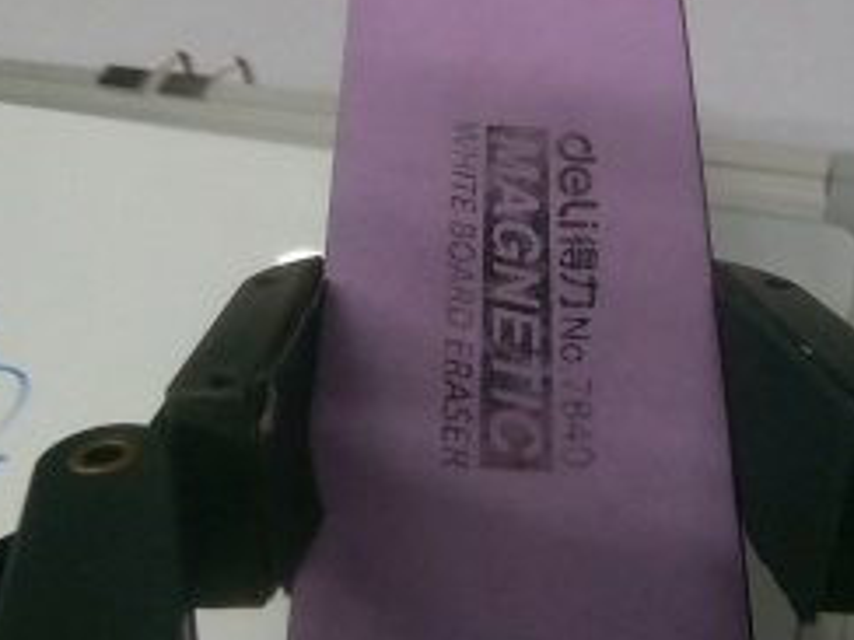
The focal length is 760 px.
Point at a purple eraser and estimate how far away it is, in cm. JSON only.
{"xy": [523, 568], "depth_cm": 7.8}
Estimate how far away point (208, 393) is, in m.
0.067
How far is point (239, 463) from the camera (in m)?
0.069
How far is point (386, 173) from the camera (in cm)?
9.3
